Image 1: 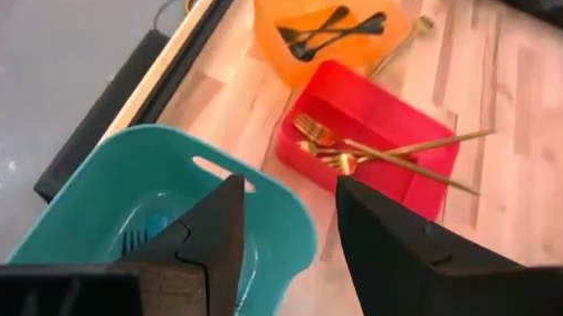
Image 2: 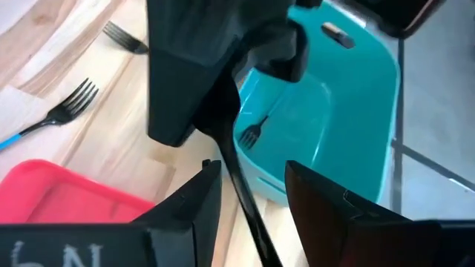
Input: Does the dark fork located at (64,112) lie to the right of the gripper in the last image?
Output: no
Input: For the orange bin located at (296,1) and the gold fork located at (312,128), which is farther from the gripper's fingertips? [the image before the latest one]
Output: orange bin
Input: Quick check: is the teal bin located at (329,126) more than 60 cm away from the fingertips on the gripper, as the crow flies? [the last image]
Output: no
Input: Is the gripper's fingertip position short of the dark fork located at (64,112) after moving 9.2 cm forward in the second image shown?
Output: yes
